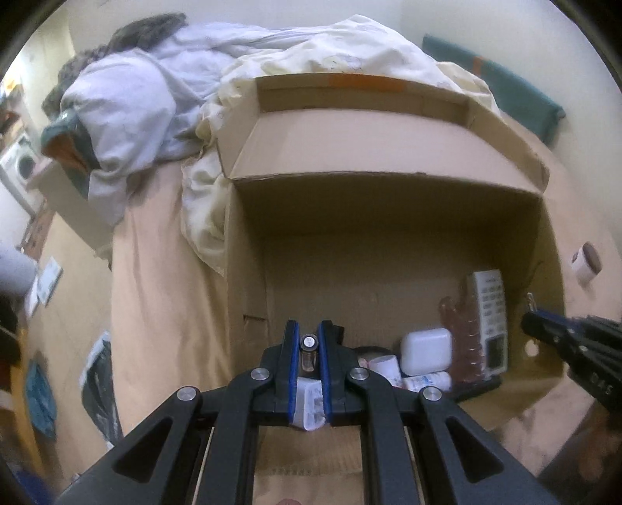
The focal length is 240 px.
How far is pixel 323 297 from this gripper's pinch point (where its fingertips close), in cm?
9.6

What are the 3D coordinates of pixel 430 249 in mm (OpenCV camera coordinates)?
(132, -16, 235)

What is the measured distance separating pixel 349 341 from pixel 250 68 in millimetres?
391

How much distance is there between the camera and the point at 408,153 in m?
0.158

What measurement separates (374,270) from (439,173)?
11.8 centimetres

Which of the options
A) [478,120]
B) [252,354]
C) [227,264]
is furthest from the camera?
[478,120]

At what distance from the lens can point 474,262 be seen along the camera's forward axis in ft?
0.754

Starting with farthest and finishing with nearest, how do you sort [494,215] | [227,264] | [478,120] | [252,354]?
[478,120]
[494,215]
[252,354]
[227,264]

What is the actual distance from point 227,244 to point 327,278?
12.1 centimetres

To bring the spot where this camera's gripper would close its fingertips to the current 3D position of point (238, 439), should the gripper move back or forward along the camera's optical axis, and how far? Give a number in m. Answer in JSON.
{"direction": "back", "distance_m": 0.085}

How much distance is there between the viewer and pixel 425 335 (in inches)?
7.86

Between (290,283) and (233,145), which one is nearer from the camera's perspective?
(233,145)

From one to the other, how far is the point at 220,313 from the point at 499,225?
1.093ft

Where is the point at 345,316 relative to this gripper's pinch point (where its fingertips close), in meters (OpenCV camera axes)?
(0.035, 0.015, 0.089)

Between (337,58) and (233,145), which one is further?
(337,58)

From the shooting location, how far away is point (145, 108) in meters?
0.255

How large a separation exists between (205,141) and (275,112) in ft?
0.420

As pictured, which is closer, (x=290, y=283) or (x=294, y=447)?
(x=294, y=447)

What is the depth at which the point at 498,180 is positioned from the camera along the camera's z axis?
0.468ft

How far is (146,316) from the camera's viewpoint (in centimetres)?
23.3

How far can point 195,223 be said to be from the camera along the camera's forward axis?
258 millimetres

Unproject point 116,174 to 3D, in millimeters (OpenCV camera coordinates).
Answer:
(-299, -140, 264)

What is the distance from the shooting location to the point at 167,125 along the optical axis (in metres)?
0.315

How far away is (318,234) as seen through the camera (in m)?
0.237

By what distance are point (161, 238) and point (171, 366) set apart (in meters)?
0.176

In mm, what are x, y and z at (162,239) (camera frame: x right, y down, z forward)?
(-201, -34, 286)

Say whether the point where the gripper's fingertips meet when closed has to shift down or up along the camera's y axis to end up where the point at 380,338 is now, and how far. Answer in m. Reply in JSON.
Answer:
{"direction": "down", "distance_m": 0.036}
